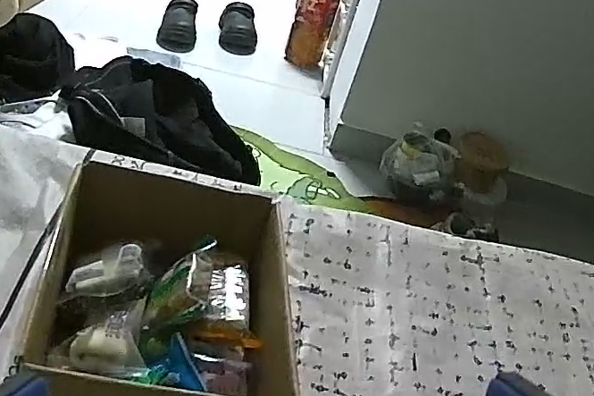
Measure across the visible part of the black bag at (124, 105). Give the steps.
True size: about 36.0 cm
Endpoints: (62, 90), (234, 132)
Size in the image = sqrt((234 - 62)^2 + (132 - 90)^2) = 177 px
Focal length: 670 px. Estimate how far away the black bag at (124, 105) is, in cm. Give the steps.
Distance from the camera = focal length * true size / size in the image = 670 * 36.0 / 177 = 136.3 cm
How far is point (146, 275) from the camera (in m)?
0.45
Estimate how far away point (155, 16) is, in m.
2.04
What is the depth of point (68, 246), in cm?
47.4
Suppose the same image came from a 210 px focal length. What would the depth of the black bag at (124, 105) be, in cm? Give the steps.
Distance from the camera = focal length * true size / size in the image = 210 * 36.0 / 177 = 42.7 cm
